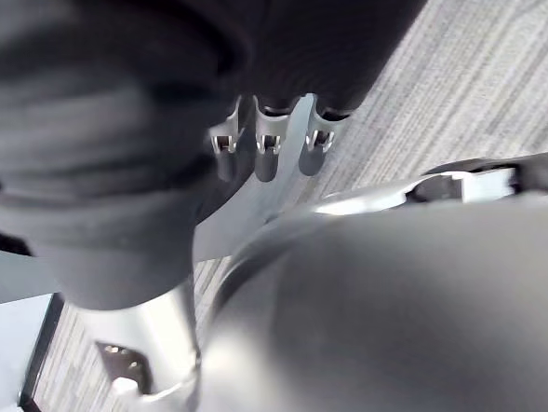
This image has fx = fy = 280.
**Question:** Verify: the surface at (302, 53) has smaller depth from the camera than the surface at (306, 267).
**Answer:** yes

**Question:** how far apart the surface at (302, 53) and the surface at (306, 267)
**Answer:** 9.0 cm

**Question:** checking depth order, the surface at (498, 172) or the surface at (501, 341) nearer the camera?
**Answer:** the surface at (501, 341)

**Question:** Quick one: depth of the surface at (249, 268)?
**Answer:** 12.9 cm

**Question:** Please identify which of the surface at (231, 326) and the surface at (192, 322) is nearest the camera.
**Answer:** the surface at (192, 322)

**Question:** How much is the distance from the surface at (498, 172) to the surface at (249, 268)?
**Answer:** 14.4 cm

